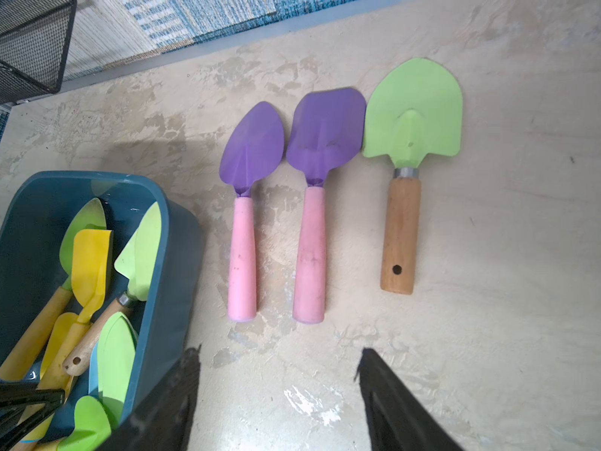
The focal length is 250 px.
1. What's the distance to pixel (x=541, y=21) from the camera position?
roughly 213 millimeters
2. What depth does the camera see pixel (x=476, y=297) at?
roughly 188 millimeters
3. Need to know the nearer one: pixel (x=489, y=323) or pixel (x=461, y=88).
pixel (x=489, y=323)
